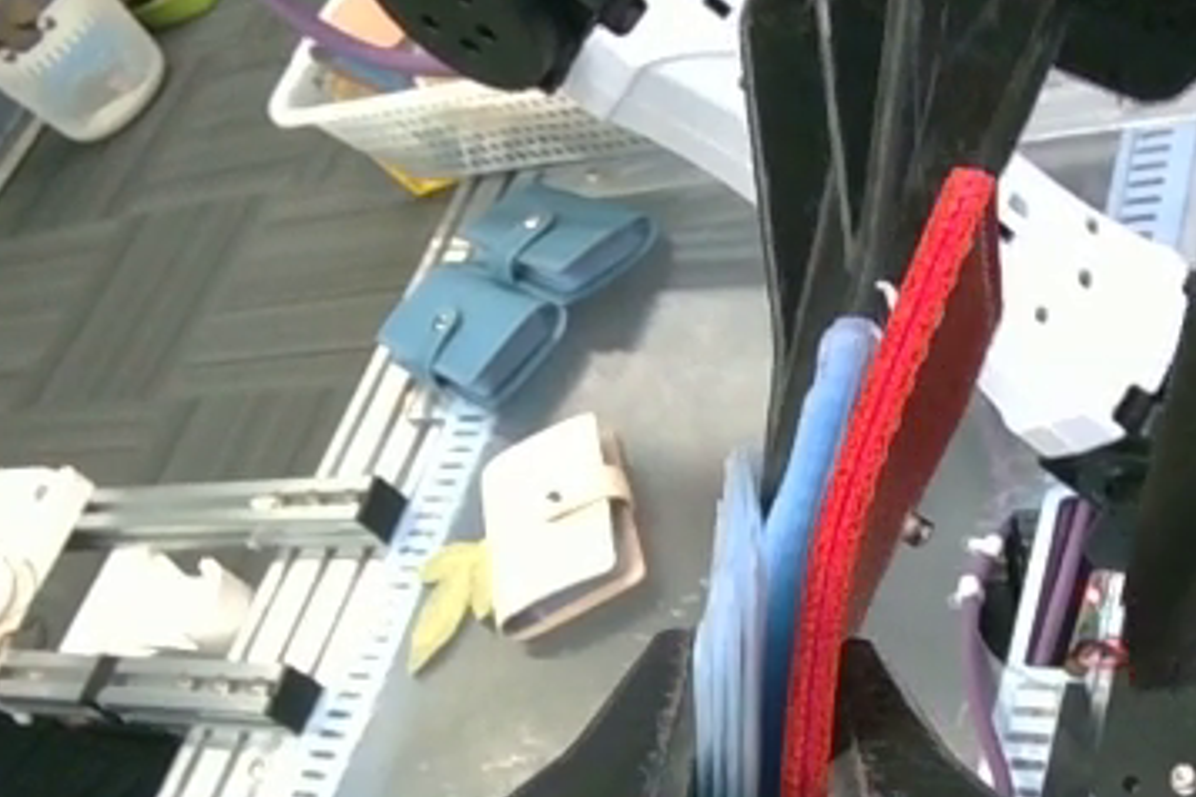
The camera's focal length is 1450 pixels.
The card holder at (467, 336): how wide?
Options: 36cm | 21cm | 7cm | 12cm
7cm
